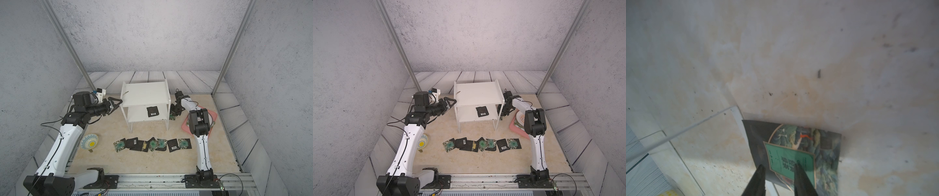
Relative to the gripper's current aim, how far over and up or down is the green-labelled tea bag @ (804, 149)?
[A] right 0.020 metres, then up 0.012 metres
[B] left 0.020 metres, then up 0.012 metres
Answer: [A] right 0.020 metres, then up 0.012 metres
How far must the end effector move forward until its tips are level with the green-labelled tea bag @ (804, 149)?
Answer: 0.007 metres.
